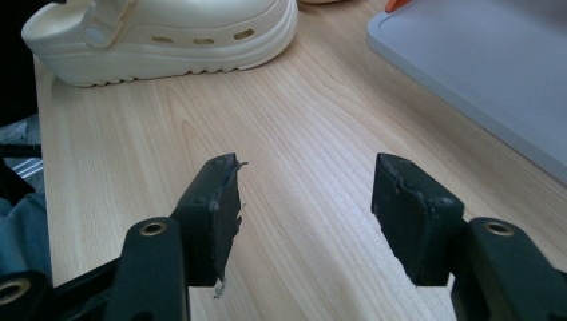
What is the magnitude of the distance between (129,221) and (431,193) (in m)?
0.206

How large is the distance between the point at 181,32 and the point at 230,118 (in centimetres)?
8.4

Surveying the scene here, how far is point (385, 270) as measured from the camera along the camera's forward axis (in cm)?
16.6

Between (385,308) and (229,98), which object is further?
(229,98)

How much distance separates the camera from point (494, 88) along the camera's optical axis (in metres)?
0.206

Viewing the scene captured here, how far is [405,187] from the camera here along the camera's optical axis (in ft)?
0.262

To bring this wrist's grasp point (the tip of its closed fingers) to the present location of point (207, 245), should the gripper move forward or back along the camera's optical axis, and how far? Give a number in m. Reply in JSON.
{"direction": "back", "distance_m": 0.040}

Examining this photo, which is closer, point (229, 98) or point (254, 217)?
point (254, 217)

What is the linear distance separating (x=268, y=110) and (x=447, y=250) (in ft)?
0.616

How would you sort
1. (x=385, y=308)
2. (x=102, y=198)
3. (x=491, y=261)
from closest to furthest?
(x=491, y=261) < (x=385, y=308) < (x=102, y=198)

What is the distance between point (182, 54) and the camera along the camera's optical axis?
0.263 meters

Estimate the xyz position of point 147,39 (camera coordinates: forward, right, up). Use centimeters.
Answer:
(25.3, -11.8, 10.6)

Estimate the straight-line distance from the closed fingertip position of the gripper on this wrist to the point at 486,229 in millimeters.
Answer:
60

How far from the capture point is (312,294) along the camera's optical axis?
0.546 feet

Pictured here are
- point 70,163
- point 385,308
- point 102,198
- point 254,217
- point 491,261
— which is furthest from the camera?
point 70,163

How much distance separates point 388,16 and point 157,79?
226 mm

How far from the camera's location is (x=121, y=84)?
0.291m

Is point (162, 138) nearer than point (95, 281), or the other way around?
point (95, 281)

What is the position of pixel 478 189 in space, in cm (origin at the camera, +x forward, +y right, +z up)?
(18.1, 12.2, -1.8)

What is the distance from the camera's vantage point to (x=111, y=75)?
0.935 ft

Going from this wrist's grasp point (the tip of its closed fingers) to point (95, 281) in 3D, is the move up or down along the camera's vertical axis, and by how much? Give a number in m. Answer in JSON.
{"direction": "down", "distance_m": 0.020}

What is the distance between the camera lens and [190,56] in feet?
0.868

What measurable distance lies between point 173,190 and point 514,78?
262 millimetres

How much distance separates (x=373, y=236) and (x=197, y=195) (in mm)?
134

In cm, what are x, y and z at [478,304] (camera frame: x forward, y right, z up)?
(6.2, 4.2, -3.1)

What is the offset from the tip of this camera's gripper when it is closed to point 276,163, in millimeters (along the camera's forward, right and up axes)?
(102, -14, 4)

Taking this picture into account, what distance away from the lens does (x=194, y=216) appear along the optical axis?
0.233ft
